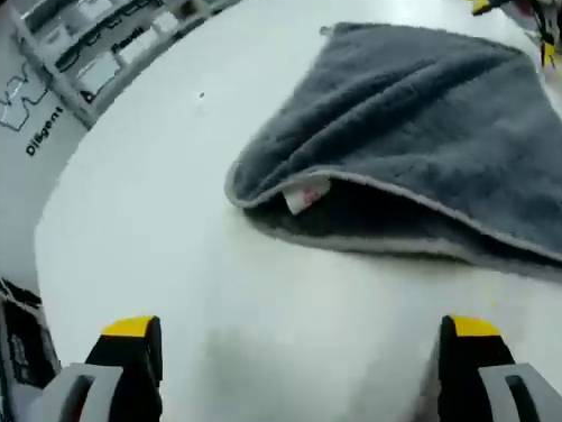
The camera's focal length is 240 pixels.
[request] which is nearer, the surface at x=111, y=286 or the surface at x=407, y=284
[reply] the surface at x=407, y=284
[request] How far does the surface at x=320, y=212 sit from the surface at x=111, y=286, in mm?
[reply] 242 mm
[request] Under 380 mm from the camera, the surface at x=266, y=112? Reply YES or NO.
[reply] YES
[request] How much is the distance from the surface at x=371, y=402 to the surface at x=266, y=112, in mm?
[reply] 283 mm
